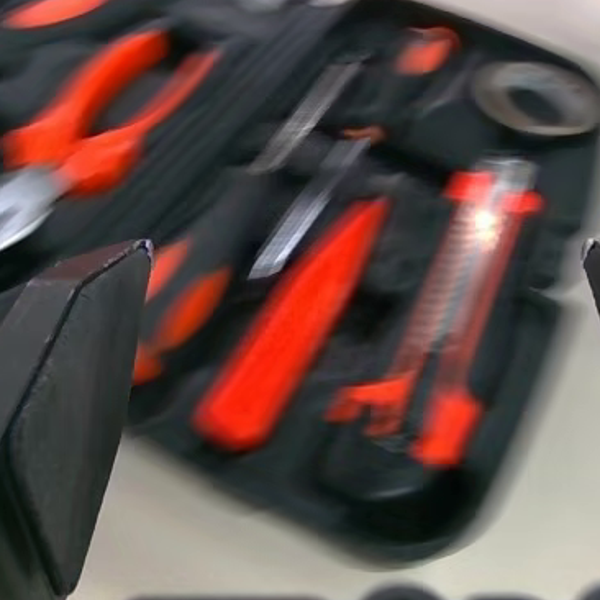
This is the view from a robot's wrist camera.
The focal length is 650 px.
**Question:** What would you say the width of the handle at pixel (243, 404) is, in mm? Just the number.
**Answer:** 23

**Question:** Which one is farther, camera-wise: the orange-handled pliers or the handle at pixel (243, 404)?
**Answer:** orange-handled pliers

